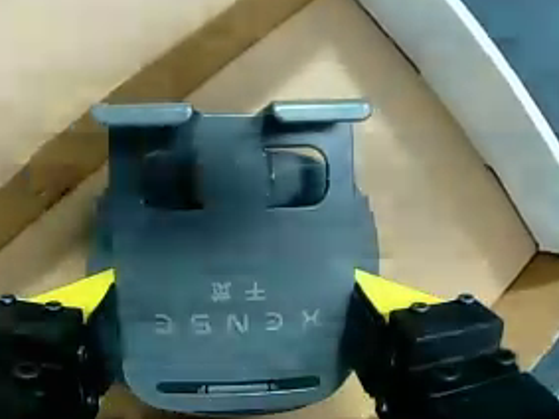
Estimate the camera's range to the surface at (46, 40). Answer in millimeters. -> 77 mm, roughly.
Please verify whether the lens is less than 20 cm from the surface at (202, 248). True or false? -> true
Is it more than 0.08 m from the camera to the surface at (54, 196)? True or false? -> true
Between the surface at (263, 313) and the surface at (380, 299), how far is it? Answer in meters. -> Somewhere around 0.026 m.
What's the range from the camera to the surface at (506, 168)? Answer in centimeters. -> 13.4 cm from the camera.
